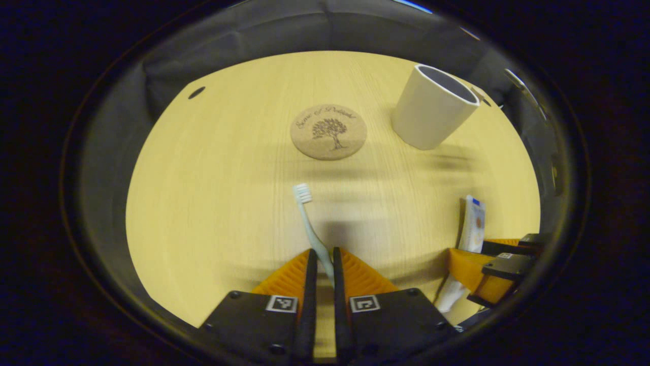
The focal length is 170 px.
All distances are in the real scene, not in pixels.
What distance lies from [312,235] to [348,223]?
3.8 cm

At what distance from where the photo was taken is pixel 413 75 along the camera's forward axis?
108 mm

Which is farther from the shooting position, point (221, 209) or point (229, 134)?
point (229, 134)

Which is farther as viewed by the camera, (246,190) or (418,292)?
(246,190)

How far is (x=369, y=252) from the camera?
143 millimetres

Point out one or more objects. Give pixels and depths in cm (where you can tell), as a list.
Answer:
- toothbrush [316,243]: 14.6 cm
- tube [473,229]
- coaster [328,131]: 18.2 cm

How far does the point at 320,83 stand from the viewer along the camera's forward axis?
22.1 centimetres

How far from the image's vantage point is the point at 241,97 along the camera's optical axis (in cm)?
21.7

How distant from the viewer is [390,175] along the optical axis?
0.548 ft

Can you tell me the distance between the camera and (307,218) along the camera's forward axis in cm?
15.4

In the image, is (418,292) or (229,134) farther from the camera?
(229,134)

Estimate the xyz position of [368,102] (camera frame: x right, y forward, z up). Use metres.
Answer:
(0.065, 0.204, 0.137)

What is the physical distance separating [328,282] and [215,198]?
0.552 ft

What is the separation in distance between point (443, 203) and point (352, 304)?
0.164m

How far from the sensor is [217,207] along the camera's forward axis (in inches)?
6.27

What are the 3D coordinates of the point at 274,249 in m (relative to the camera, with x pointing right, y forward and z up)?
(-0.051, 0.145, -0.074)

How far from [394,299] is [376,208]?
10.7 cm

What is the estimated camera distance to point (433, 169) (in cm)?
16.8
